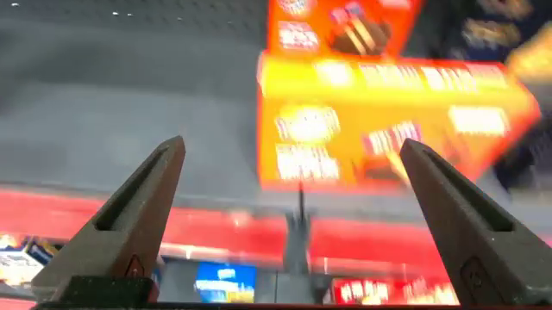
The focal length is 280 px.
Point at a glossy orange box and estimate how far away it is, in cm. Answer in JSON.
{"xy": [357, 28], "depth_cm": 36.4}
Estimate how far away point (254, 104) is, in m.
0.31
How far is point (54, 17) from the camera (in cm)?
41.0
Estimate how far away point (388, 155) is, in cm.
21.5
